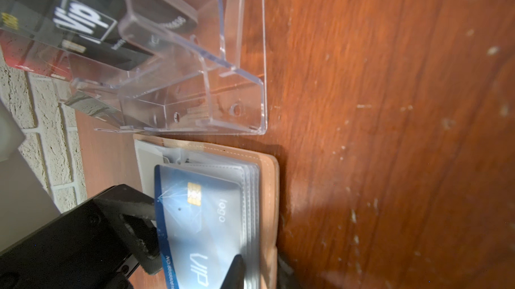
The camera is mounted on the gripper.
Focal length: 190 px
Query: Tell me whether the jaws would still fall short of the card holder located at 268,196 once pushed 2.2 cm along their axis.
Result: no
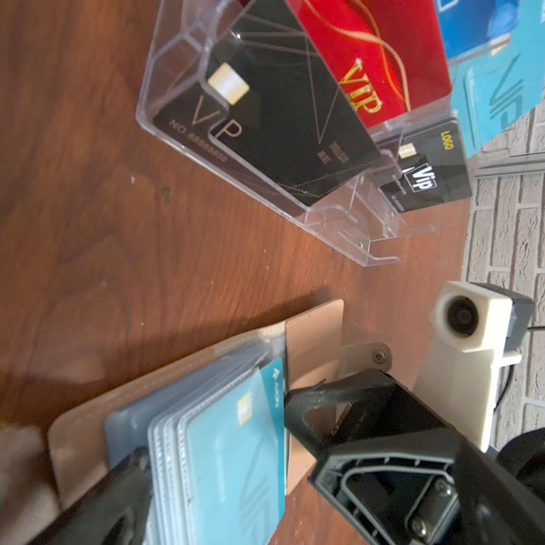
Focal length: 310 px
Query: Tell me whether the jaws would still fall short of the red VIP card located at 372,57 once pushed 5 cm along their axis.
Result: yes
